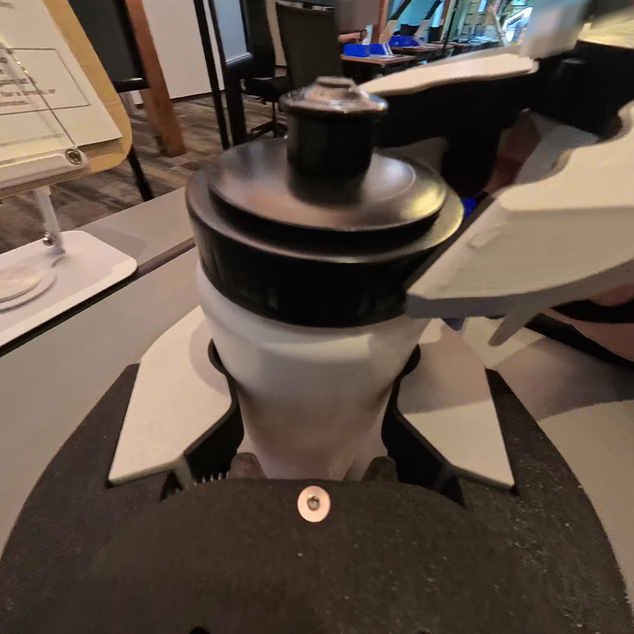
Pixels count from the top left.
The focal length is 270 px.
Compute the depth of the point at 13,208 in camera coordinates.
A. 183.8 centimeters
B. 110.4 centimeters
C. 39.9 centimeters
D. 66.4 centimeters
A

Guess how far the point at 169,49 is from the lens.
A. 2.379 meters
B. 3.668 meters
B

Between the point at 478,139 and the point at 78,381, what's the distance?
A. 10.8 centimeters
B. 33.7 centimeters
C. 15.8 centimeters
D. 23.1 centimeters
B

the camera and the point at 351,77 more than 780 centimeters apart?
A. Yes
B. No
B

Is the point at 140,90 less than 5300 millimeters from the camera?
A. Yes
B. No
A

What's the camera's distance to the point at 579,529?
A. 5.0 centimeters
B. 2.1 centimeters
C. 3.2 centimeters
A

